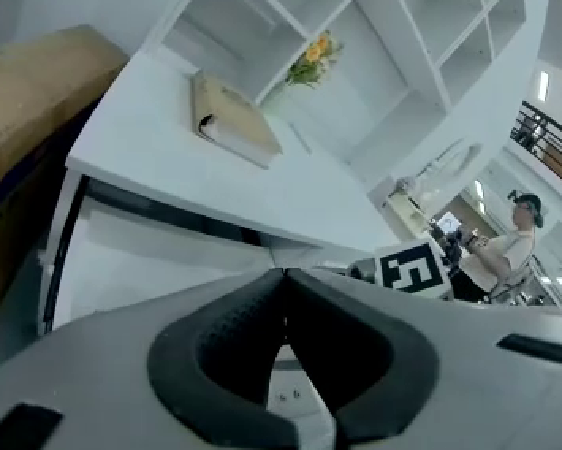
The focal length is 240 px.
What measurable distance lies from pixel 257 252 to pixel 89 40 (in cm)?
68.2

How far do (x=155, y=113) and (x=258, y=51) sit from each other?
0.49 metres

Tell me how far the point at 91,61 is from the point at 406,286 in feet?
2.31

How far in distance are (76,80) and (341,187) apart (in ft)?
2.67

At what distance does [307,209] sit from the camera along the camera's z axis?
51.0cm

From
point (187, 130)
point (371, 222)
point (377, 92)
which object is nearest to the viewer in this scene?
point (187, 130)

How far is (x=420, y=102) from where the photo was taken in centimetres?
96.8

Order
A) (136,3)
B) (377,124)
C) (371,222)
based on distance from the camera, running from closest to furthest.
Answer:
(136,3), (371,222), (377,124)

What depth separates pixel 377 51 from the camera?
781 mm

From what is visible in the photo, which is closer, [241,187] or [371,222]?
[241,187]

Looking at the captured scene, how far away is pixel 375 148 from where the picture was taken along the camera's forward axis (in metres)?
1.12

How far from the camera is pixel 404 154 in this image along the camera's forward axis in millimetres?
1016

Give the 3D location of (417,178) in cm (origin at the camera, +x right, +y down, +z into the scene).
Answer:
(107.9, -32.4, 171.6)

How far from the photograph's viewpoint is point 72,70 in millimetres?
315

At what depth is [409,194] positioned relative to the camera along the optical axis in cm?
179.6

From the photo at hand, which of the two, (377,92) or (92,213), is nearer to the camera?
(92,213)

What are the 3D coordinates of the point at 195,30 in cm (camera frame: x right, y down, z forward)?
(-27.0, -56.8, 53.8)

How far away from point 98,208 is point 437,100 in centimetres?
122.2

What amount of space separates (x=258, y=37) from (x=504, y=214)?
4.86 meters

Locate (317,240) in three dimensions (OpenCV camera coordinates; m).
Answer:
(0.069, 0.030, 0.463)

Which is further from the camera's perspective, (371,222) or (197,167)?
(371,222)

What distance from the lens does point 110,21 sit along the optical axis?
1.388 feet

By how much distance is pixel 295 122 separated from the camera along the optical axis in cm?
94.0
